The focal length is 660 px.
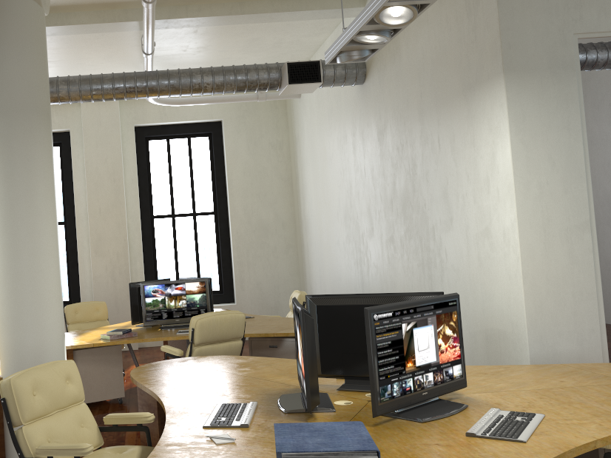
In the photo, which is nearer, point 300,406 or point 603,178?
point 300,406

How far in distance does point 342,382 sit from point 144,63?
5.39 meters

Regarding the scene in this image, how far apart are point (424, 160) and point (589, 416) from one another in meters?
3.66

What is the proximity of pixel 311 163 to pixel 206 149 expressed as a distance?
31.7 ft

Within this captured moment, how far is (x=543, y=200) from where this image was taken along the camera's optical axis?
5.31 meters

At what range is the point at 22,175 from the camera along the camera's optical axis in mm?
4670

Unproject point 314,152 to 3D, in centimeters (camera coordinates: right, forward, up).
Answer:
(11, 1045, 119)

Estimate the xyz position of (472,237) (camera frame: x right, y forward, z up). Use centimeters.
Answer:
(134, 590, -7)

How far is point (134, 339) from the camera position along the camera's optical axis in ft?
21.8

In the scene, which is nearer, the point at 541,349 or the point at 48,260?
the point at 48,260

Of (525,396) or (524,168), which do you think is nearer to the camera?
(525,396)

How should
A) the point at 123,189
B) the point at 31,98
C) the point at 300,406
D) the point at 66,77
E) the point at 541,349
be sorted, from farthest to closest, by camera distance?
1. the point at 123,189
2. the point at 66,77
3. the point at 541,349
4. the point at 31,98
5. the point at 300,406

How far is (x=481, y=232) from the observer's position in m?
5.75

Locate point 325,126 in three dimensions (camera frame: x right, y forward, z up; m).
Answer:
(0.26, 9.78, 1.48)

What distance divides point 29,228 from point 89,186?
21.2 ft

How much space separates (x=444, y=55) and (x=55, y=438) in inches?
181

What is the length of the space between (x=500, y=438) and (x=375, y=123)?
17.4ft

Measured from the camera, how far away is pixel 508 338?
216 inches

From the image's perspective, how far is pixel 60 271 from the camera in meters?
4.93

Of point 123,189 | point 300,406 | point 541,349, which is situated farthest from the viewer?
point 123,189

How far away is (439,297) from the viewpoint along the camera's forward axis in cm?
365

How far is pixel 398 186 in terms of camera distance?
289 inches

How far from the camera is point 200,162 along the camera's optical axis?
64.4 feet
